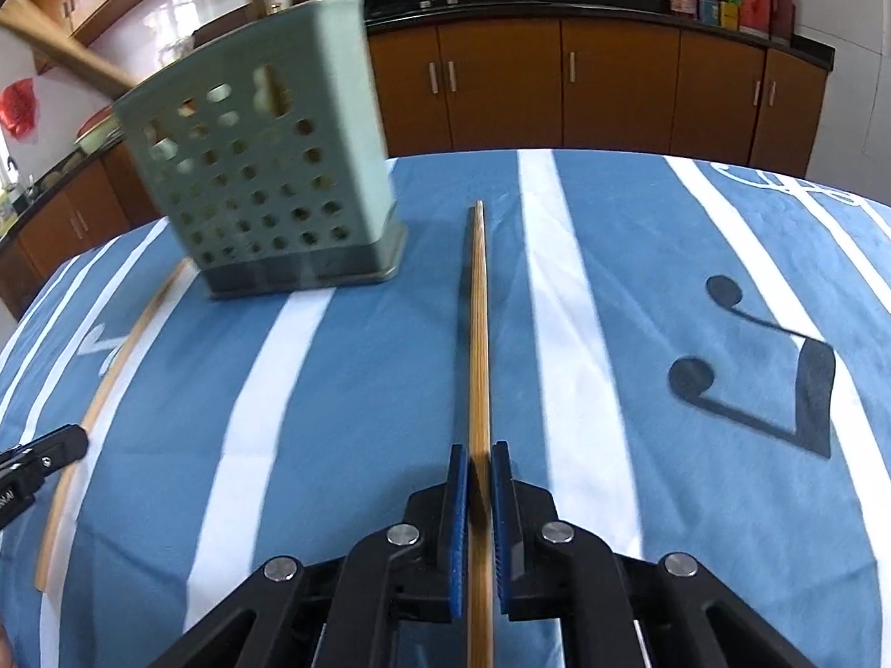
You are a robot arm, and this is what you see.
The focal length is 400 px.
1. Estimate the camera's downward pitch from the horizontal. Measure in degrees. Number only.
46
